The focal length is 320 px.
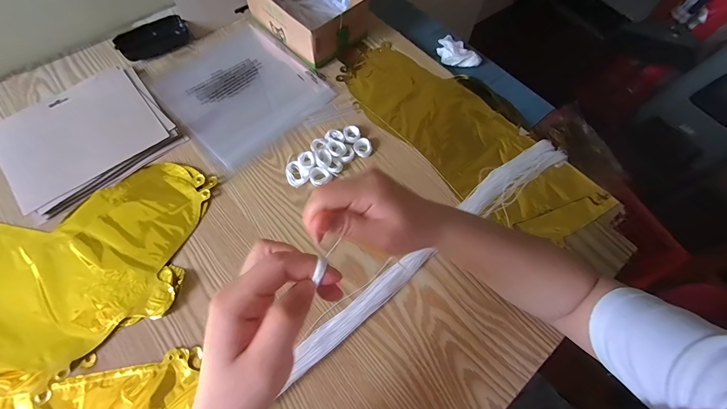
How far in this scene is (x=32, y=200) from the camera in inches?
16.27

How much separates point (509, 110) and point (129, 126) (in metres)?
0.584

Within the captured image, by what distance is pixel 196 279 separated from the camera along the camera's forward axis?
15.19 inches

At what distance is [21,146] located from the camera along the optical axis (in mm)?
439

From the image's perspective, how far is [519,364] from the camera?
35.8 centimetres

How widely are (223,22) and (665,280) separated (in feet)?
3.727

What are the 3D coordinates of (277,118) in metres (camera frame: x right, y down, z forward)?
(-0.132, -0.133, 0.494)

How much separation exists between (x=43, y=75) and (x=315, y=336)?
1.970ft

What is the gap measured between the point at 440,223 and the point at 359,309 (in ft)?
0.538

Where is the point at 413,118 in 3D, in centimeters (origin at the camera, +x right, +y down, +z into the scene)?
(7.6, -13.0, 48.6)

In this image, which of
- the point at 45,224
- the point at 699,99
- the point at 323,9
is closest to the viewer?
the point at 45,224

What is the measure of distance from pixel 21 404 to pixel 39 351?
0.048 meters

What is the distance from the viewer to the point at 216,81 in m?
0.519

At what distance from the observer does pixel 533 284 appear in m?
0.298

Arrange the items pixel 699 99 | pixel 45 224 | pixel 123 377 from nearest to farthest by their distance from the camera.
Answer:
pixel 123 377 → pixel 45 224 → pixel 699 99

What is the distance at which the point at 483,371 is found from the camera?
13.93 inches

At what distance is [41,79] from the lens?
0.512 metres

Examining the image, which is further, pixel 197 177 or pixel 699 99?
pixel 699 99

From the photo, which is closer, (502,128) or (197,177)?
(197,177)

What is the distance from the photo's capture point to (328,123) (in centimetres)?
49.1

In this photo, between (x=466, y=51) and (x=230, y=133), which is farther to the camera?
(x=466, y=51)

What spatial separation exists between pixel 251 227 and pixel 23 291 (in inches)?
10.30

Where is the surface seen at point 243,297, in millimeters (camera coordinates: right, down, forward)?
(-64, 50, 173)
